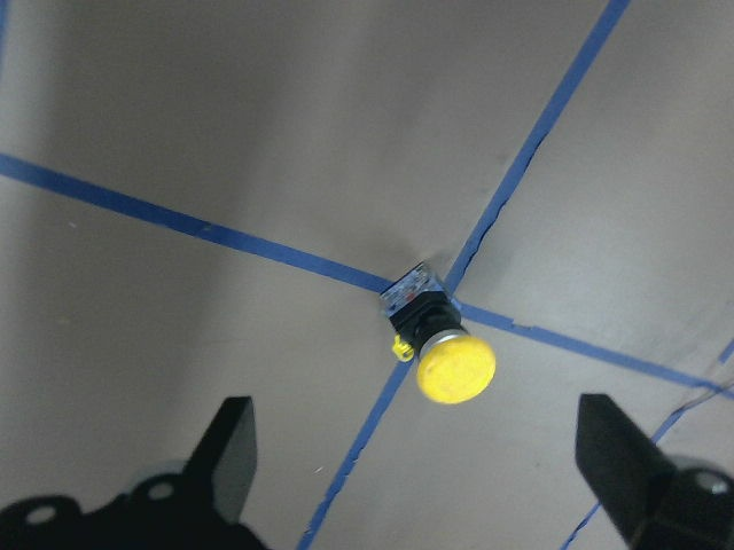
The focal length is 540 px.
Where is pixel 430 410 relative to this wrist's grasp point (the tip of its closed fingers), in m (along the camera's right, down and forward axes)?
(0.025, 0.055, 0.205)

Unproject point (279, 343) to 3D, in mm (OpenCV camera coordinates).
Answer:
(-56, 40, 310)

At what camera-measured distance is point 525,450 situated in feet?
1.34

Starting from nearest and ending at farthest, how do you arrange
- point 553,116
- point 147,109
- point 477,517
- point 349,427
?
point 147,109 → point 553,116 → point 349,427 → point 477,517

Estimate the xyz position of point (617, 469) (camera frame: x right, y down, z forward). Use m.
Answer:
(0.053, 0.043, 0.119)

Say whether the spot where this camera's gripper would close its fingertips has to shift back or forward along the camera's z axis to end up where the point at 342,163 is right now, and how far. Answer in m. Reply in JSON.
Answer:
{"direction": "forward", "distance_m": 0.106}

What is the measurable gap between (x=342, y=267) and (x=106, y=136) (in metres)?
0.13

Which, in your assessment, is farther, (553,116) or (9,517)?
(553,116)

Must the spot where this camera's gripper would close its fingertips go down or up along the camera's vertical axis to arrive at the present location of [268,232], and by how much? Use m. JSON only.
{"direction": "up", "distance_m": 0.060}

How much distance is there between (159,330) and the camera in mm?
289

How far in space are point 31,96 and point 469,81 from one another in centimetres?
19.3

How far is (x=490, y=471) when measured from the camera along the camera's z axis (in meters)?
0.41

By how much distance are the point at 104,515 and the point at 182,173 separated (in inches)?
7.14

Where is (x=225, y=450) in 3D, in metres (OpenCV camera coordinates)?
(-0.033, 0.039, 0.117)

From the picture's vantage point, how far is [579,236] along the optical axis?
319 millimetres

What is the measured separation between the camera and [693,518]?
3.43 inches

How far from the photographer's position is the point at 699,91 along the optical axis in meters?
0.29

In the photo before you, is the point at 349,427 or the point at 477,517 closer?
the point at 349,427

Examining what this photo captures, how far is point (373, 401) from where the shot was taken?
1.143 ft

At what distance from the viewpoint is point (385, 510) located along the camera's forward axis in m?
0.41

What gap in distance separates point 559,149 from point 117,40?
21.7 cm

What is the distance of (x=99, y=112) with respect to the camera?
0.23 metres

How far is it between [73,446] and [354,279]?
19.3cm

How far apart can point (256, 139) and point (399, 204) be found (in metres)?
0.08

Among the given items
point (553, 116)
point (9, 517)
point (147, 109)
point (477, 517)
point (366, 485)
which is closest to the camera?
point (9, 517)

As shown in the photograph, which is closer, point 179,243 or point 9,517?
point 9,517

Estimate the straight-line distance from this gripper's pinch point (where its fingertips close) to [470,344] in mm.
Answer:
92
